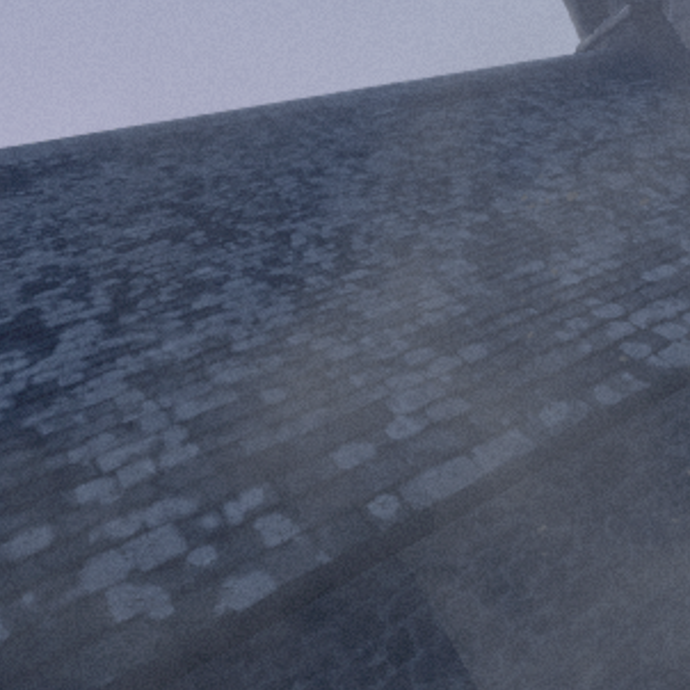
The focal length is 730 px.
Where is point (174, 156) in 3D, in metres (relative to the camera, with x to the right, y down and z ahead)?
(-2.66, -3.02, 11.58)

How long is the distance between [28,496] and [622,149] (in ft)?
33.3

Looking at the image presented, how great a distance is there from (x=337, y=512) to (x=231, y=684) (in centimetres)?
129

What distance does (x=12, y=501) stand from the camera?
5.76 m

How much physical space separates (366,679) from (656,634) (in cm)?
280

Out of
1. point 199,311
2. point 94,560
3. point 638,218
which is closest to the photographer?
point 94,560

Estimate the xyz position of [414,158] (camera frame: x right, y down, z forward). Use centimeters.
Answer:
(112, -297, 1128)

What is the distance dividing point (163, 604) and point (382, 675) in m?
1.64

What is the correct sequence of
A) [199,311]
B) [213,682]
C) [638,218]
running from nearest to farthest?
[213,682] < [199,311] < [638,218]

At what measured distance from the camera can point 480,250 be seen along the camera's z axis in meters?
8.86

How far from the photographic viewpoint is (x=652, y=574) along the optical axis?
6573mm

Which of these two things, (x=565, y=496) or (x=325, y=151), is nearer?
(x=565, y=496)

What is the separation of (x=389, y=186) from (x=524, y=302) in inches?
132

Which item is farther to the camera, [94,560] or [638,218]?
[638,218]

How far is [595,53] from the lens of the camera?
16.8 m

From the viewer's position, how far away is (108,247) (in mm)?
9029

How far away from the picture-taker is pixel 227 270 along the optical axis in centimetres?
847

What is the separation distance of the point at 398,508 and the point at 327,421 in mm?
1123

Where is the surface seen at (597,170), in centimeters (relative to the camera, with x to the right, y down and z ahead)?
(397, -275, 1094)

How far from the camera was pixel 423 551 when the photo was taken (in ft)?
18.9

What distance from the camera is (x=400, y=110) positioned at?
43.8 feet

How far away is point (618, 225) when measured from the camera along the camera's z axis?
9462mm

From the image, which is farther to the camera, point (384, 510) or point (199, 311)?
point (199, 311)
